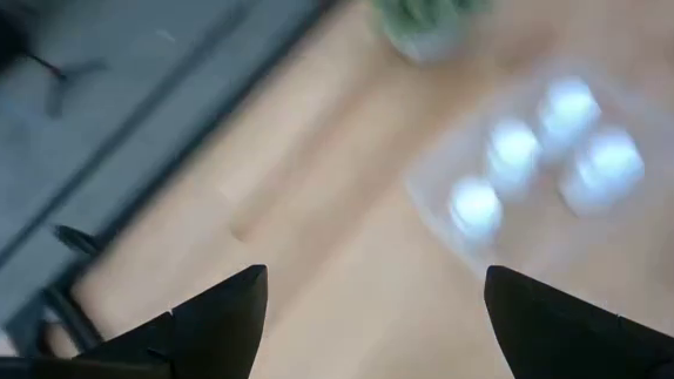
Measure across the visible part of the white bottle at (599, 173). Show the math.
Physical size: about 8.1 cm
Edge pixels: (566, 202), (634, 145)
Apparent size = sqrt((634 - 566)^2 + (202 - 145)^2) = 89 px
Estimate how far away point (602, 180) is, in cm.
31.4
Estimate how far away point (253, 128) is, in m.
0.510
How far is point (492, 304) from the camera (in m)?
0.098
